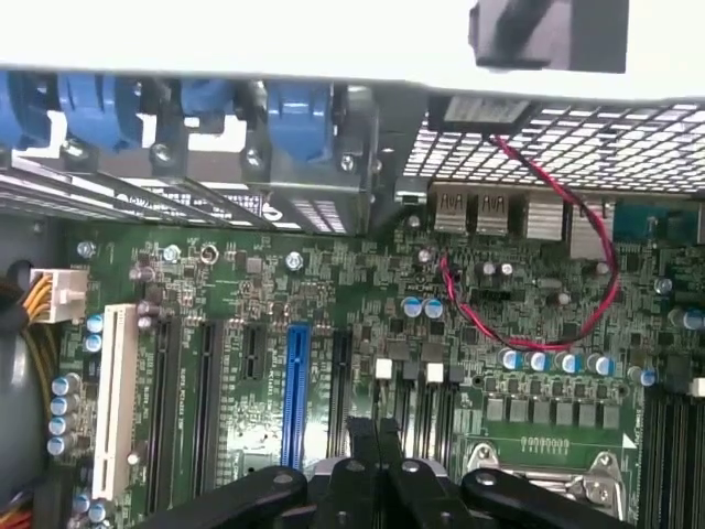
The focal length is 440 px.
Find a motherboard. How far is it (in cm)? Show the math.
Location: (272, 336)
Edges: (79, 374), (653, 379)
Size in the image = sqrt((653 - 79)^2 + (379 - 374)^2) = 574 px
Actual size: about 26.1 cm
Distance from the camera = focal length * actual size / size in the image = 440 * 26.1 / 574 = 20.0 cm
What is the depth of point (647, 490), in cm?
19.6
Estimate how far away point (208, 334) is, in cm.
19.8
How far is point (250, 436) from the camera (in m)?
0.202
